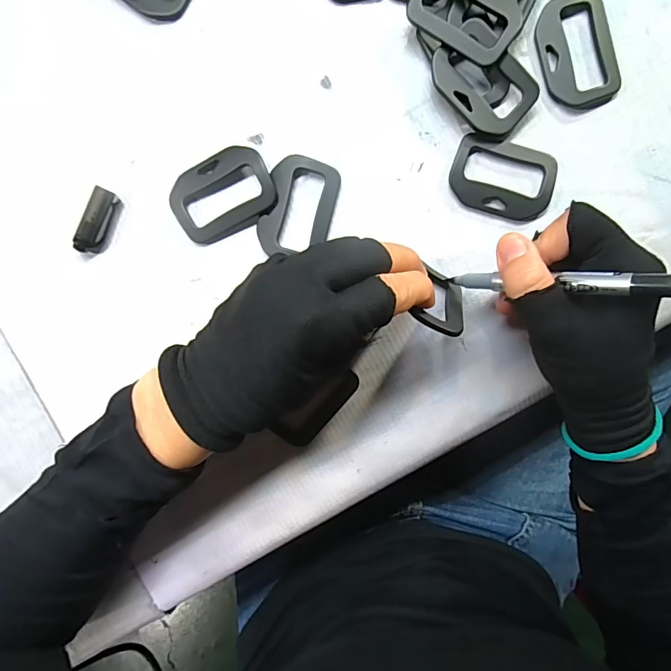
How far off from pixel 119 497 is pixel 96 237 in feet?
0.507

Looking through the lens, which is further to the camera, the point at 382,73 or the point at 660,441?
the point at 382,73

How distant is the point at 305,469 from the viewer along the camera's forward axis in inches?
10.86

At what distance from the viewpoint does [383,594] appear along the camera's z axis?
33.7 centimetres

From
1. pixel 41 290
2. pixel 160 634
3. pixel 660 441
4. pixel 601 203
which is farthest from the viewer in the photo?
pixel 160 634

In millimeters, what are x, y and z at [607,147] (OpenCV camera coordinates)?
(162, -112, 249)

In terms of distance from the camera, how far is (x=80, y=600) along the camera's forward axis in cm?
23.6

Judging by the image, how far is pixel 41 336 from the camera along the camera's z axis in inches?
11.04

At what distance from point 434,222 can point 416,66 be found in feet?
0.297

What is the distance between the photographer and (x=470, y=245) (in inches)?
10.22

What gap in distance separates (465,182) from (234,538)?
0.861 ft

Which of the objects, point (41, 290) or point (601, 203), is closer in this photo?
point (601, 203)

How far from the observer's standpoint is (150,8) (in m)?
0.264

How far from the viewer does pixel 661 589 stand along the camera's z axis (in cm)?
24.8

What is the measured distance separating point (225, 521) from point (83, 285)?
171 mm

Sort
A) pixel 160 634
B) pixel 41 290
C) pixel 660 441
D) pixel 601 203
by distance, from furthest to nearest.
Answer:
pixel 160 634 > pixel 41 290 > pixel 601 203 > pixel 660 441

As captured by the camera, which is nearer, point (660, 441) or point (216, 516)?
point (660, 441)

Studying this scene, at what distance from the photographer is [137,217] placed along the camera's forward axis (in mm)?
273

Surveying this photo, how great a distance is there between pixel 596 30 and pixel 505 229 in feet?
0.403

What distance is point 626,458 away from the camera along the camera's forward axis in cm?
22.1

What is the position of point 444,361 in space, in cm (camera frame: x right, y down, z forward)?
(6.9, 1.6, 26.7)

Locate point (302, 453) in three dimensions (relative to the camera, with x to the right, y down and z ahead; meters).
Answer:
(-0.020, 0.074, 0.275)

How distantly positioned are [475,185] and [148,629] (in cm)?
129.1
